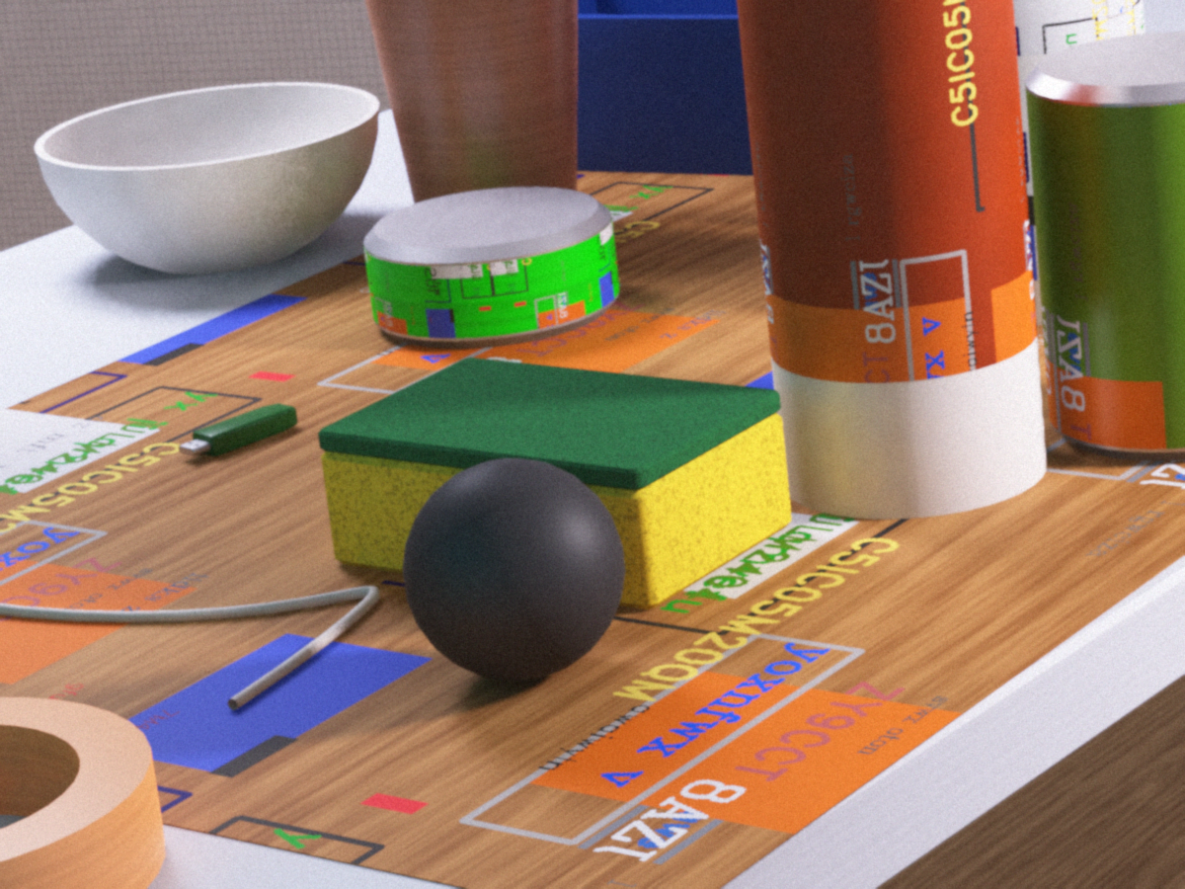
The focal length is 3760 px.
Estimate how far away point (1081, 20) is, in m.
1.18
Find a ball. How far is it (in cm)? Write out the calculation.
Position in the image: (513, 569)
Opposite edges: (513, 458), (513, 680)
Span in pixels = 680 − 458 = 222 px
Physical span ≈ 5.6 cm
Distance = focal length × physical span / span in pixels = 3760 × 5.6 / 222 = 94.8 cm
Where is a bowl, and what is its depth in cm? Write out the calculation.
Position in the image: (219, 195)
Opposite edges: (57, 203), (372, 158)
Span in pixels = √((372 − 57)² + (203 − 158)²) = 318 px
Physical span ≈ 11.6 cm
Distance = focal length × physical span / span in pixels = 3760 × 11.6 / 318 = 137.2 cm
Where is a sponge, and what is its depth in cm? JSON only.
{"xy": [602, 430], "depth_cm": 102.6}
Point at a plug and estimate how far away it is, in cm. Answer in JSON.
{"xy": [241, 431], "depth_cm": 117.8}
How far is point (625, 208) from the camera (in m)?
1.41
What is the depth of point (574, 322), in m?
1.26
